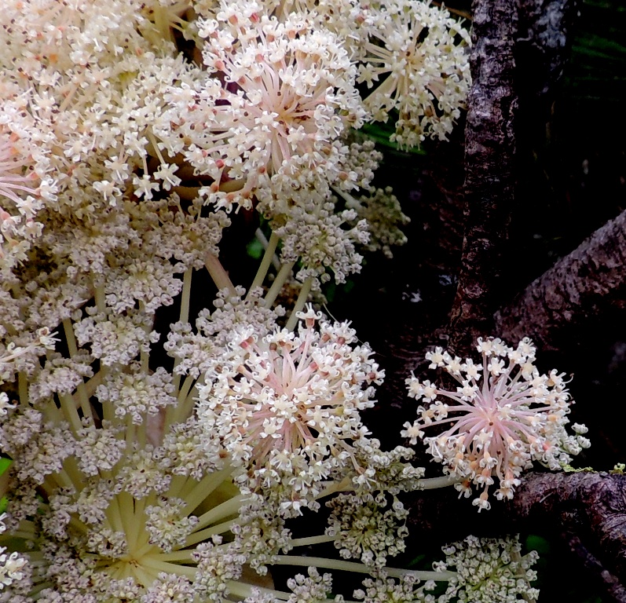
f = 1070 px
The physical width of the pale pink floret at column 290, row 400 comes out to 2.7 cm.
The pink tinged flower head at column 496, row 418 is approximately 2.7 cm in width.
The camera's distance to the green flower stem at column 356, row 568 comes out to 18.3 cm.
